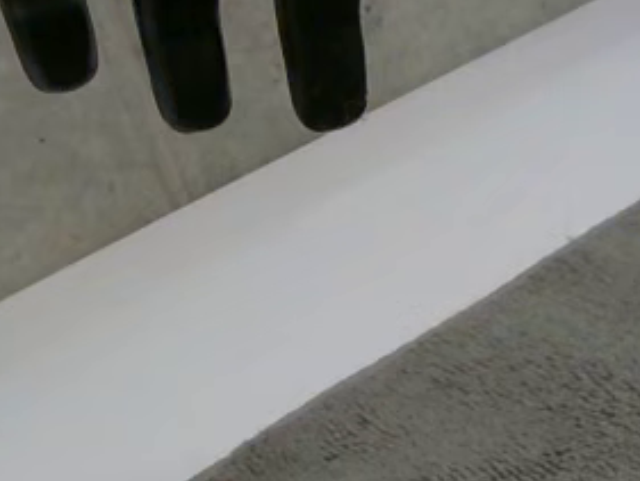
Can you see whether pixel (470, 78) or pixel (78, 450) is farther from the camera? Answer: Pixel (470, 78)
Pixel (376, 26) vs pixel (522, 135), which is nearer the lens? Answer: Pixel (522, 135)
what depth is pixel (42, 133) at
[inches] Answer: 25.2 inches
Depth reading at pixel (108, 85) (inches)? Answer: 26.0 inches
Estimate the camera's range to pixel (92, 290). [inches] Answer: 23.3 inches
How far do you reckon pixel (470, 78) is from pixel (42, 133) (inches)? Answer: 13.8 inches
